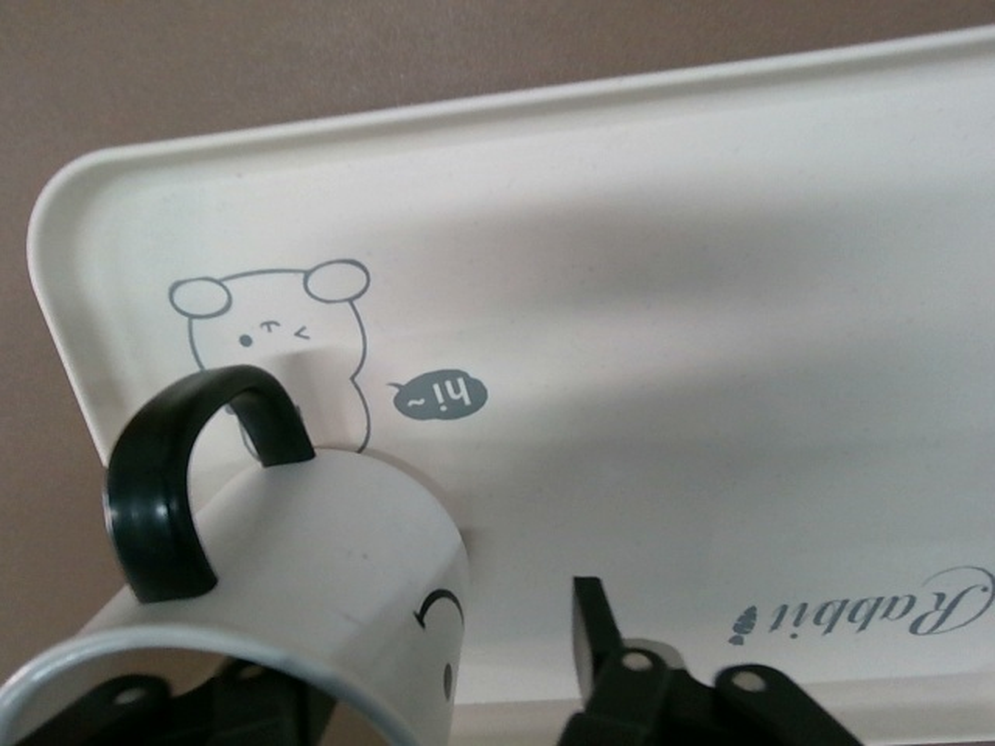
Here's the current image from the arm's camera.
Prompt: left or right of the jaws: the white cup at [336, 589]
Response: left

